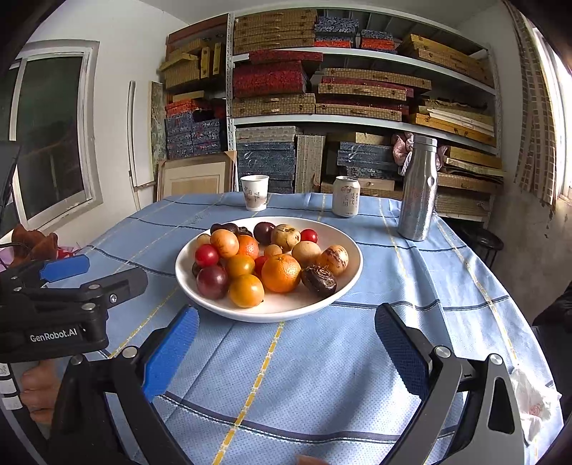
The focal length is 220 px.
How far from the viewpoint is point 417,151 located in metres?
0.34

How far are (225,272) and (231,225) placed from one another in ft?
0.28

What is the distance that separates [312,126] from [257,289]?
4.560 feet

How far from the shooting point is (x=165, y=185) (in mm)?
1413

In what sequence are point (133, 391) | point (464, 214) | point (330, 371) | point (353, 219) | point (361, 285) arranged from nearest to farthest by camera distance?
1. point (133, 391)
2. point (330, 371)
3. point (361, 285)
4. point (353, 219)
5. point (464, 214)

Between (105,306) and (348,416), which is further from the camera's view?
(348,416)

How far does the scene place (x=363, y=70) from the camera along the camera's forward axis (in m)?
1.01

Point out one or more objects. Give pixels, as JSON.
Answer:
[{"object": "white round fruit-filled bowl", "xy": [343, 286]}]

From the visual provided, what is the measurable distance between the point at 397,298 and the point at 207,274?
0.23 metres

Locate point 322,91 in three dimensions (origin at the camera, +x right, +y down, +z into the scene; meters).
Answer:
(0.205, -0.900, 1.061)

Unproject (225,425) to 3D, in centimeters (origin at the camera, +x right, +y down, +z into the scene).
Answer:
(-4.9, 14.3, 12.5)

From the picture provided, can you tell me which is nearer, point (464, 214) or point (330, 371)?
point (330, 371)

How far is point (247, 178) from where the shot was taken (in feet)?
1.78

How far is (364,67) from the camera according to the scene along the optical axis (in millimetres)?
1166

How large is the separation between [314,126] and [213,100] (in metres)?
0.96

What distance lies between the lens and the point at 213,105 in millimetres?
1487

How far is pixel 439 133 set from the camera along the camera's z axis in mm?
1006

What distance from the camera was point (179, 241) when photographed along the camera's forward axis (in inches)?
16.10
